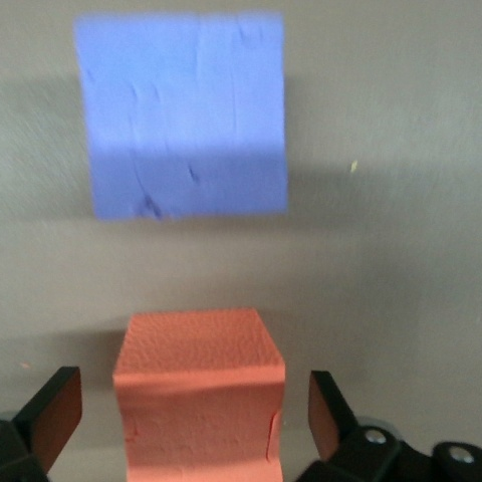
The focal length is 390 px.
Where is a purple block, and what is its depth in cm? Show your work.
Location: (184, 87)
Edge pixels: (86, 117), (283, 112)
Span in pixels = sqrt((283 - 86)**2 + (117 - 112)**2) = 197 px
Actual span ~ 6.0 cm
Distance from the camera = focal length * actual span / span in pixels = 390 * 6.0 / 197 = 11.9 cm
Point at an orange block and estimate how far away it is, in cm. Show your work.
Location: (200, 376)
Edge pixels: (116, 395), (282, 395)
Span in pixels = 282 - 116 = 166 px
Actual span ~ 5.8 cm
Distance from the camera = focal length * actual span / span in pixels = 390 * 5.8 / 166 = 13.6 cm
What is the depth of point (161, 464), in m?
0.14
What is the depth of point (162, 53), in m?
0.11
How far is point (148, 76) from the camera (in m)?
0.12
